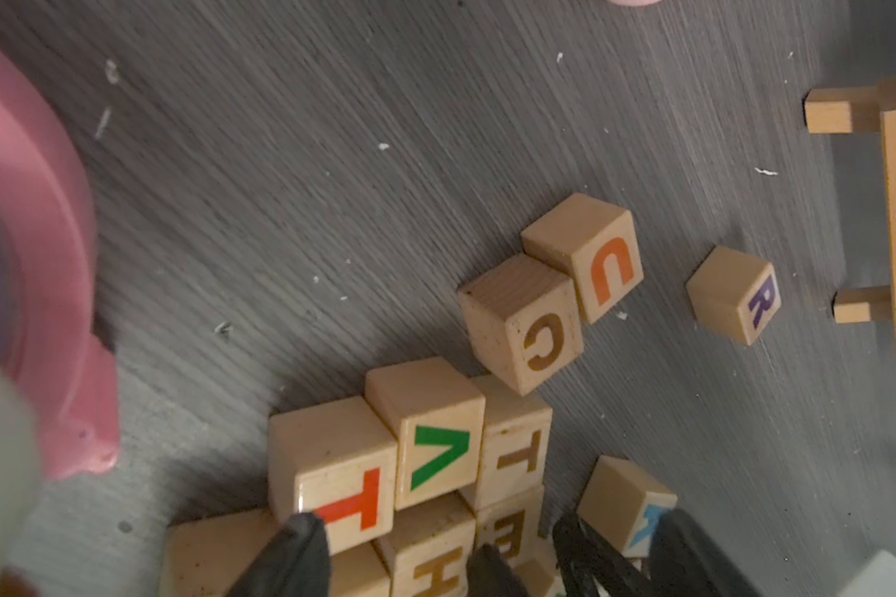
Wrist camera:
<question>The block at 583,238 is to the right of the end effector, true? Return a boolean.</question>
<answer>true</answer>
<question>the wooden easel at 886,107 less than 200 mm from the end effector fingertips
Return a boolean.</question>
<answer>false</answer>
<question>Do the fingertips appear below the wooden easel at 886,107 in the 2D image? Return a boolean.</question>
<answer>true</answer>
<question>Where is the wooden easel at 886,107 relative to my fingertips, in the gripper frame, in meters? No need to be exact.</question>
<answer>0.19 m to the right, 0.02 m up, 0.19 m forward</answer>
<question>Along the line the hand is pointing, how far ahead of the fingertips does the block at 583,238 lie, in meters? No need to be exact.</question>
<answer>0.10 m</answer>
